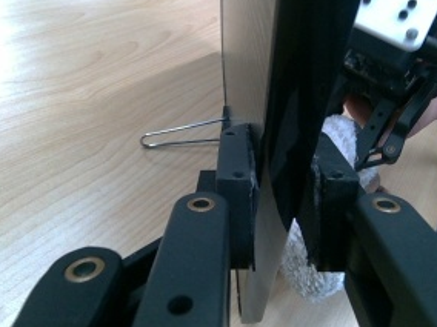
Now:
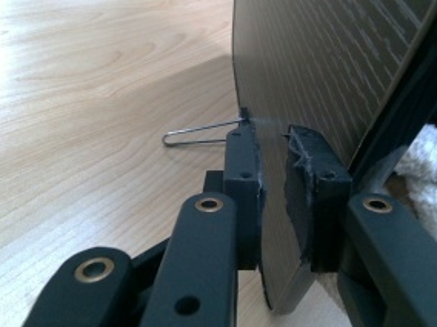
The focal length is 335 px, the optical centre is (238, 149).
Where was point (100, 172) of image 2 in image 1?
[74, 177]
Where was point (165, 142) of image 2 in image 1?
[143, 143]
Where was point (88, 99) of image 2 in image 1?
[65, 101]
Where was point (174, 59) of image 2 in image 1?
[158, 57]
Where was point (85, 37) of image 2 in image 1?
[65, 38]
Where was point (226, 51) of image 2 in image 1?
[214, 48]
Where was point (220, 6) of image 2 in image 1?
[209, 2]
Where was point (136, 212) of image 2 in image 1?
[109, 217]
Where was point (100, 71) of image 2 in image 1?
[79, 73]
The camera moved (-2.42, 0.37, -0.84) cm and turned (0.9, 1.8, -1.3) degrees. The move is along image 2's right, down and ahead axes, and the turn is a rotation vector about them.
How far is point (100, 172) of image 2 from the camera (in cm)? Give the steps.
Same point in image 1: (74, 177)
Lens distortion: small
With the camera's turn undone = (74, 177) rotated by (-0.9, -1.8, 1.3) degrees = (60, 179)
Shift in x = 60 - 100 = -40 px
Pixels from centre = 60 - 238 = -178 px
Depth = (focal length · move right - pixels from centre · move ahead) / shift = (335 · (-2.42) - (-178) · (-0.84)) / (-40) = (-810.7 - 149.52) / (-40) = -960.22 / (-40) = 24.0 cm
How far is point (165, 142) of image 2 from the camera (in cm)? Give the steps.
Same point in image 1: (143, 143)
Lens distortion: small
With the camera's turn undone = (143, 143) rotated by (-0.9, -1.8, 1.3) degrees = (132, 146)
Shift in x = 132 - 165 = -33 px
Pixels from centre = 132 - 238 = -106 px
Depth = (focal length · move right - pixels from centre · move ahead) / shift = (335 · (-2.42) - (-106) · (-0.84)) / (-33) = (-810.7 - 89.04) / (-33) = -899.74 / (-33) = 27.3 cm
